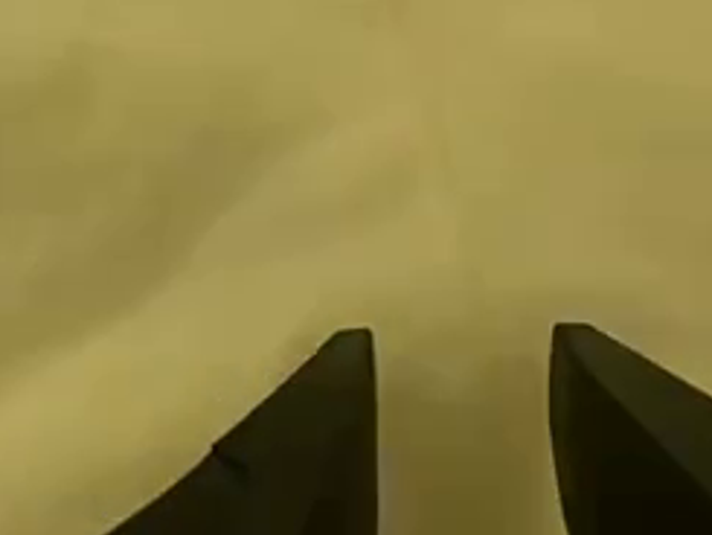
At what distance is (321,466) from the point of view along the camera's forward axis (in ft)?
0.232

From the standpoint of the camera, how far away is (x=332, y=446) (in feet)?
0.244

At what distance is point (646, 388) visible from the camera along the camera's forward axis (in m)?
0.085

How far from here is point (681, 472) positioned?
70 millimetres

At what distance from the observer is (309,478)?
0.069 m

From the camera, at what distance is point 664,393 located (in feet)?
0.278

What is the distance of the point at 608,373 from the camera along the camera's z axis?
8.9 cm

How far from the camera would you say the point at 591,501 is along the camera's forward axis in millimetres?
90
